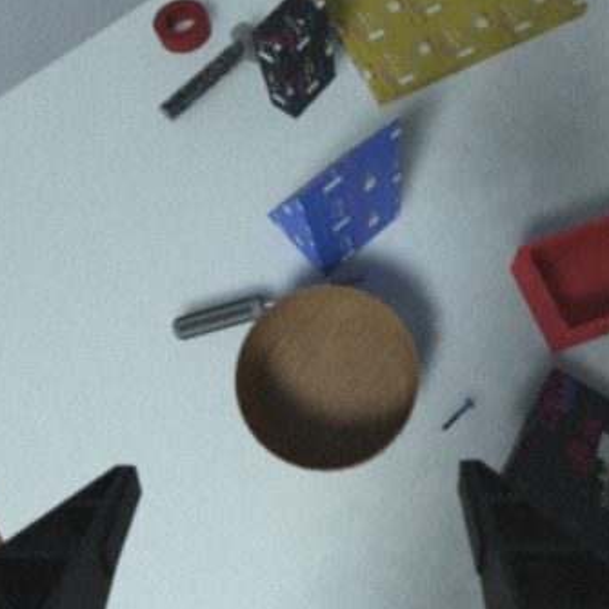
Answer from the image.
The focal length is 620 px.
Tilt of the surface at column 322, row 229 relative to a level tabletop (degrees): 90
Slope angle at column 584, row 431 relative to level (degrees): 41
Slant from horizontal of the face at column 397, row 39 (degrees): 0
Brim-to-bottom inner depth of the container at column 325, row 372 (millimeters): 51
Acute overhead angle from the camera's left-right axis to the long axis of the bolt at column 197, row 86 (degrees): 45
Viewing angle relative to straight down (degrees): 21
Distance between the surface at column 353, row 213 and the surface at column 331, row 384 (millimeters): 129
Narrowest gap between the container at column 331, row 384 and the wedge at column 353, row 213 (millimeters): 27
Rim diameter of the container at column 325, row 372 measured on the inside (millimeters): 124
